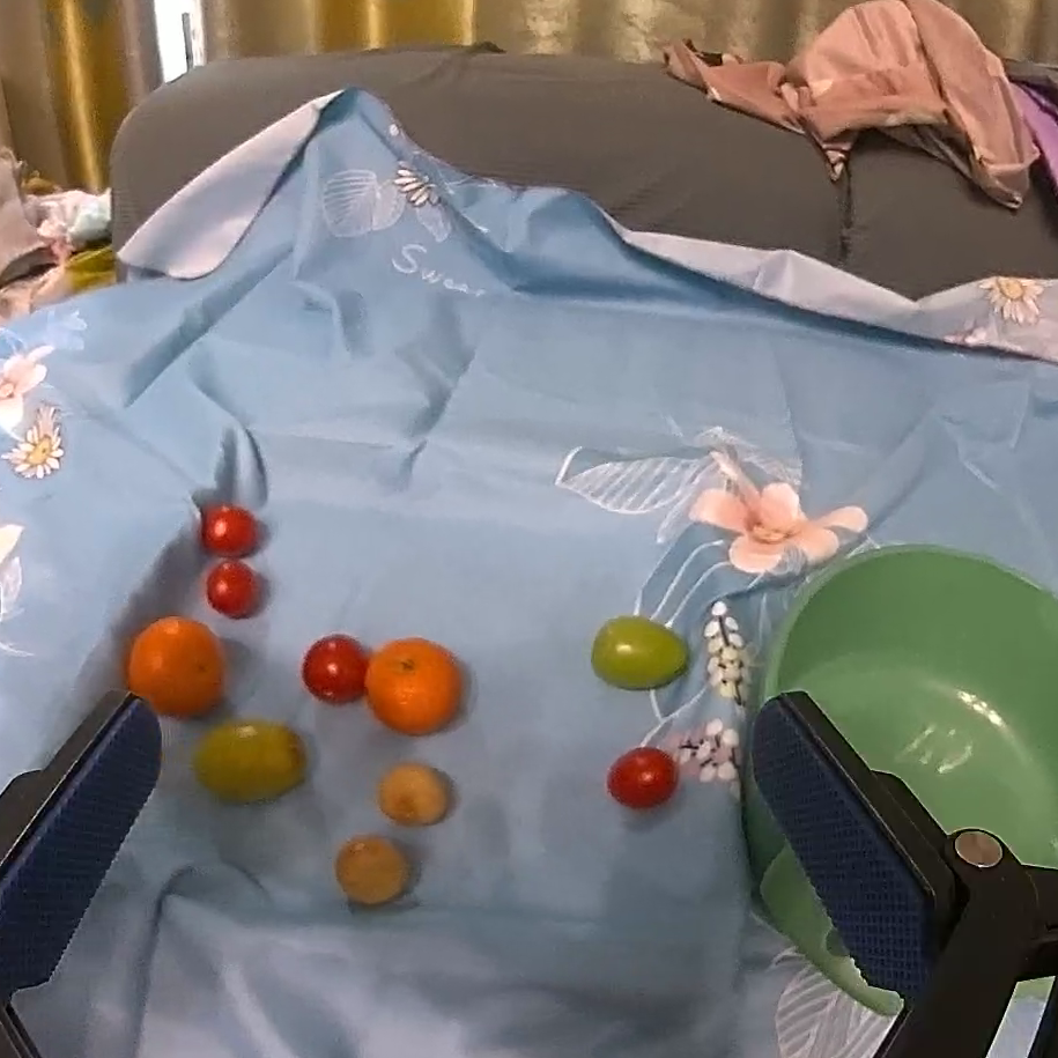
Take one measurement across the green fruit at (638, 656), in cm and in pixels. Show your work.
Physical size ≈ 3.2 cm
Opposite edges: (628, 688), (651, 620)
Size in the image = √((651 − 628)² + (688 − 620)²) = 72 px
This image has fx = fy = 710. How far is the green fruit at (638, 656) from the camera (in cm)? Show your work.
Distance = focal length × physical size / size in the image = 710 × 3.2 / 72 = 31.6 cm
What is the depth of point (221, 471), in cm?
39.2
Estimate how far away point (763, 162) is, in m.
0.57
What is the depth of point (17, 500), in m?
0.40
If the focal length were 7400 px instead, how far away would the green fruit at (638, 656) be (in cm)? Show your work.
Distance = focal length × physical size / size in the image = 7400 × 3.2 / 72 = 328.9 cm
